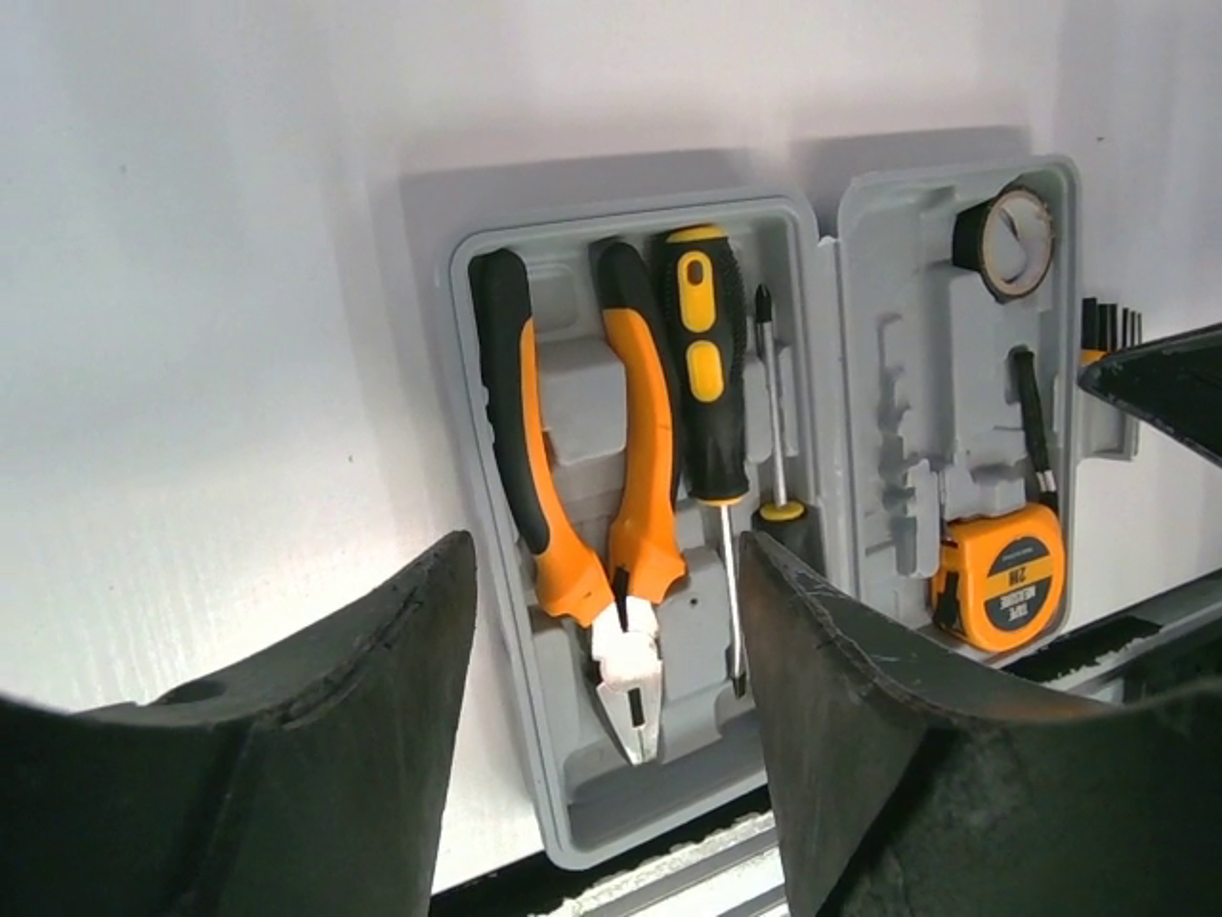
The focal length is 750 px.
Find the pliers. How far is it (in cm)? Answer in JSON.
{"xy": [613, 610], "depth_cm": 22.4}
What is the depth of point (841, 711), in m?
0.083
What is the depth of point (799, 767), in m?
0.102
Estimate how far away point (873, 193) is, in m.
0.251
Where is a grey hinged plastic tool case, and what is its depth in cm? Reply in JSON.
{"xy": [892, 339], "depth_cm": 27.0}
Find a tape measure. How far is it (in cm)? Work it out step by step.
Pixel: (999, 583)
Edge pixels: (998, 518), (998, 650)
Apparent span = 650 − 518 = 132 px
Real span ≈ 5.6 cm
Depth = focal length × real span ÷ apparent span = 750 × 5.6 ÷ 132 = 31.8 cm
